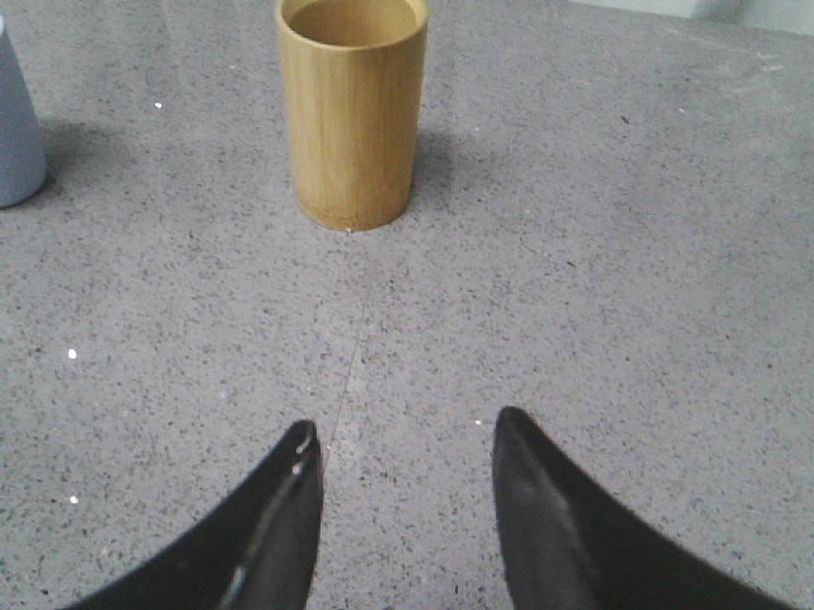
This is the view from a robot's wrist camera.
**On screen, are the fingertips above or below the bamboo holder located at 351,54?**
below

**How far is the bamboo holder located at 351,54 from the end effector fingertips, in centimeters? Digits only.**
24.3

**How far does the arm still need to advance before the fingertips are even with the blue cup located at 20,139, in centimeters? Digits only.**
28.5

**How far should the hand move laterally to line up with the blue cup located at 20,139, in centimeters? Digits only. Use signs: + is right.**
-23.3

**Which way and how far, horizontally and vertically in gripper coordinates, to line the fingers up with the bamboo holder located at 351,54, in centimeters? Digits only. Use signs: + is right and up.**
(-3.0, 7.1)

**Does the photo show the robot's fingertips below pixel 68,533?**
no

